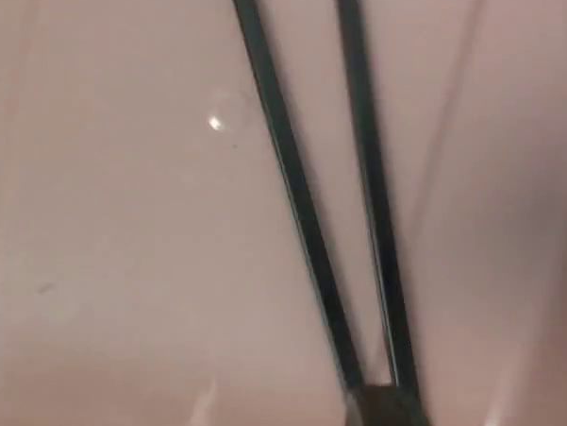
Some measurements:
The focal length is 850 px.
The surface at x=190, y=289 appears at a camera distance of 0.21 m.
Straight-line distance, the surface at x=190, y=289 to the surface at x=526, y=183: 0.08 m.
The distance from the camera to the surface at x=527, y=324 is 0.21 m.
